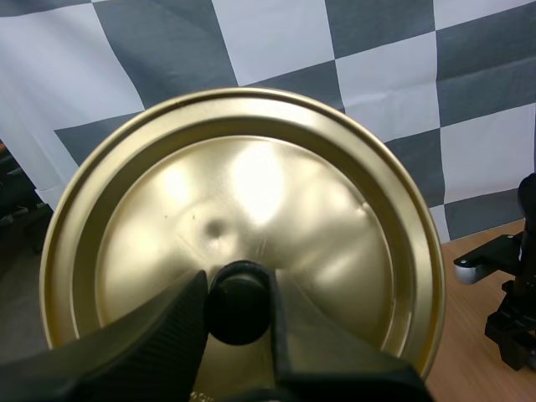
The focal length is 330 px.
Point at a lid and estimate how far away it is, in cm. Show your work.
Location: (219, 177)
Edges: (57, 210), (437, 239)
Span in the image = √((437 − 57)² + (239 − 210)²) = 381 px
Actual span ≈ 16.7 cm
Depth = focal length × actual span ÷ span in the image = 330 × 16.7 ÷ 381 = 14.5 cm
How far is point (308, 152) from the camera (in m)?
0.151
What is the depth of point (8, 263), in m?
2.602
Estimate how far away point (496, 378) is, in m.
0.430
